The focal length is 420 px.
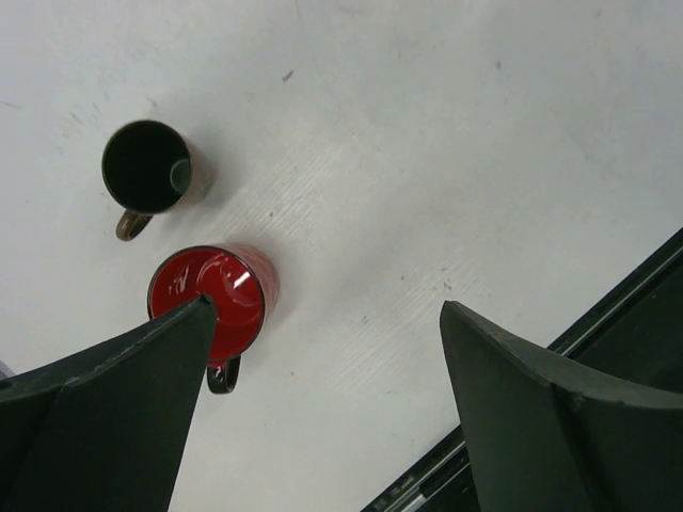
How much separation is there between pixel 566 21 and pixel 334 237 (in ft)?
0.90

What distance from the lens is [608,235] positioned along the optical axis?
0.38m

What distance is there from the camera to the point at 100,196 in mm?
386

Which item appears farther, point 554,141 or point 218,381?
point 554,141

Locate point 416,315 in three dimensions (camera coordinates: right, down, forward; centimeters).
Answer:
(7.2, 5.1, 39.1)

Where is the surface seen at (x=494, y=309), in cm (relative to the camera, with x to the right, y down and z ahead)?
(14.4, 4.5, 38.8)

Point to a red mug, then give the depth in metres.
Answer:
(237,302), 0.391 metres

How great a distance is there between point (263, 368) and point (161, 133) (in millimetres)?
225

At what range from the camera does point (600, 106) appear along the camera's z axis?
1.201ft

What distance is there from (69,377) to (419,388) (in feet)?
1.17

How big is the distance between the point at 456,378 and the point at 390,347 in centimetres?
26.9

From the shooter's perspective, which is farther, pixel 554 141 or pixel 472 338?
pixel 554 141

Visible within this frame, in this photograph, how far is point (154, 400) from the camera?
0.343 feet

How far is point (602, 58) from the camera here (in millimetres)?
362

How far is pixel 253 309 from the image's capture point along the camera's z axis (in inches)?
15.40

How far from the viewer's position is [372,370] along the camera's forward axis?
39.8cm

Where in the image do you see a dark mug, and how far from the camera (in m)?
(147, 169), 0.334 m

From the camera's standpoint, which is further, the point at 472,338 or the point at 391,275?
the point at 391,275

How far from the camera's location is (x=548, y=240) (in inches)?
14.96
